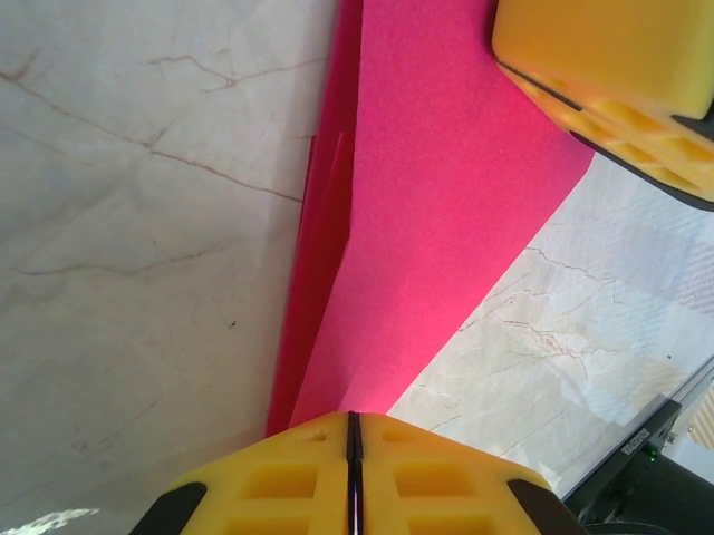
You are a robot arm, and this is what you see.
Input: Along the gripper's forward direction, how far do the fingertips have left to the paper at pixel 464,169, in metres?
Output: 0.027 metres
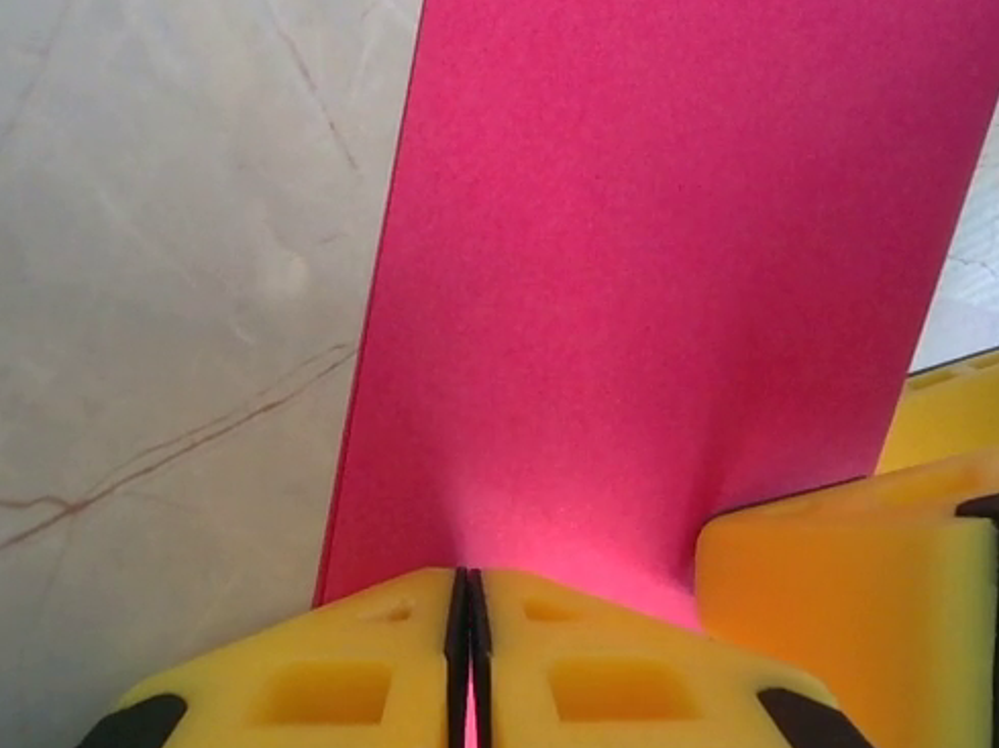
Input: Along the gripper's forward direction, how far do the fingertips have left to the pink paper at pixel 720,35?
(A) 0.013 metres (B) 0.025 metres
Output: (B)
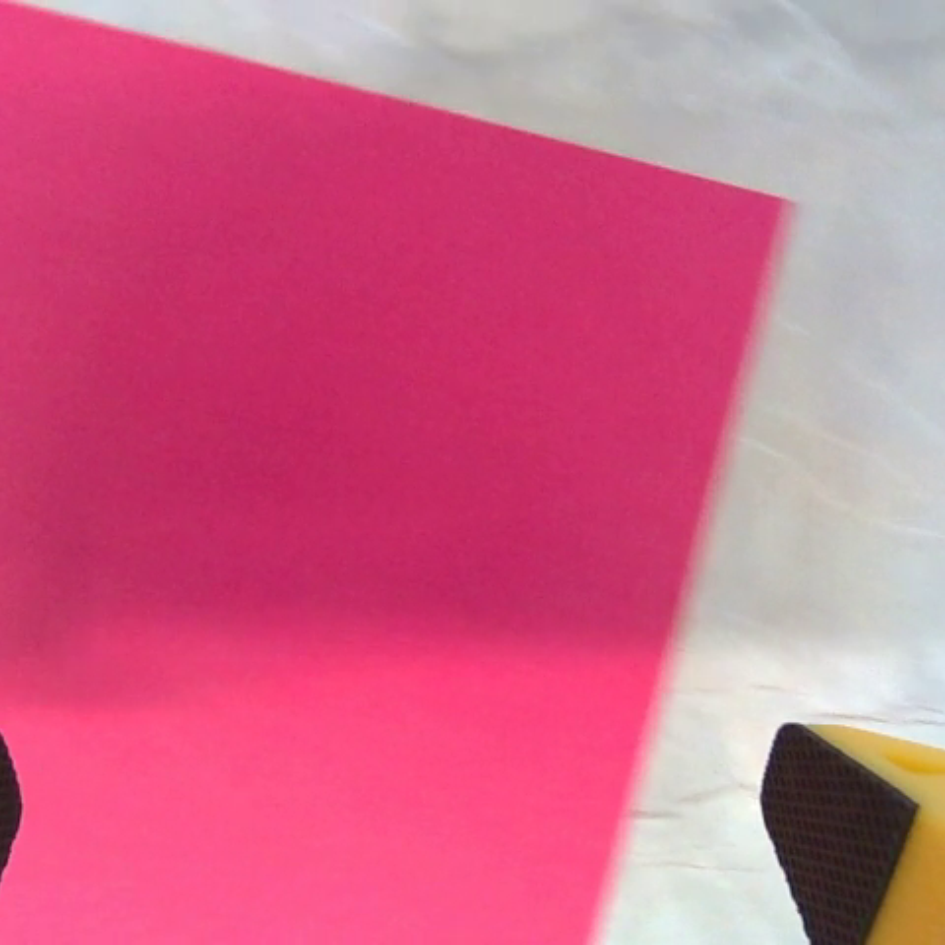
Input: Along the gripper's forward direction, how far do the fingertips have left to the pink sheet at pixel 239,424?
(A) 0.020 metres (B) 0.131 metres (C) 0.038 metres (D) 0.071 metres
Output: (C)
